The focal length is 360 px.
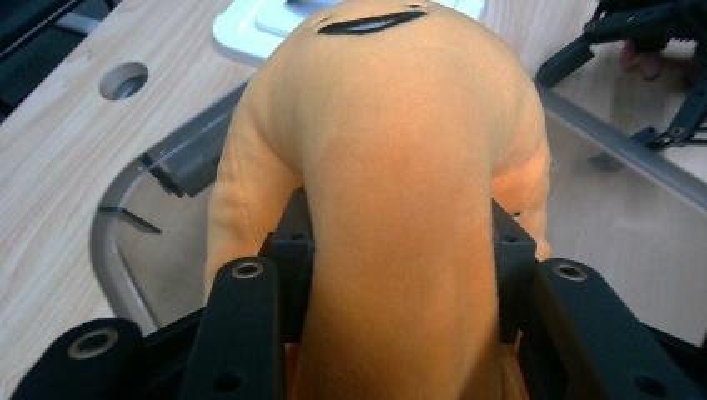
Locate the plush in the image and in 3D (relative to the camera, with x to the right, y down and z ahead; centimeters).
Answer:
(392, 192), at (0.9, -0.1, 7.5)

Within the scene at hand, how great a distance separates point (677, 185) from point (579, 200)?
63mm

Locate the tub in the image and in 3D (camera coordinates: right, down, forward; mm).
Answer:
(616, 217), at (173, 12, 234)

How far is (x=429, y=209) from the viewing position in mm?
75

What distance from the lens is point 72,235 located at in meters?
0.279

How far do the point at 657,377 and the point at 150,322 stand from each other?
26.7 cm

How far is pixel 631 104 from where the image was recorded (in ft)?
0.881

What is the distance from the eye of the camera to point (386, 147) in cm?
7.6

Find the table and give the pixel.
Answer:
(50, 167)

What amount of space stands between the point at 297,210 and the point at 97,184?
0.283m

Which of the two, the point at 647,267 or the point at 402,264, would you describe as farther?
the point at 647,267

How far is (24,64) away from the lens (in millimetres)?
1210

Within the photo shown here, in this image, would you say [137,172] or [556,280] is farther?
[137,172]

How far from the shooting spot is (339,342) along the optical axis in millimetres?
75

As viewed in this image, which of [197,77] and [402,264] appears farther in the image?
[197,77]

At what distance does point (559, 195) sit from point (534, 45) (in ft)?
0.468

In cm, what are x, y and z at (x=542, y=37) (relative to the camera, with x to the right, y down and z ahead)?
(16.4, -14.0, 30.8)

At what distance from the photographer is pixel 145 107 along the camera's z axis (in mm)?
329

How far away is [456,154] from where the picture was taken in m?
0.077

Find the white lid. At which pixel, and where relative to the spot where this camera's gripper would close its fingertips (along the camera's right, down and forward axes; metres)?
[250,25], offset (-0.112, -0.182, 0.249)

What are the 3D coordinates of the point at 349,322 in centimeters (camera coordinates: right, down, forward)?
(0.0, 2.5, 7.4)
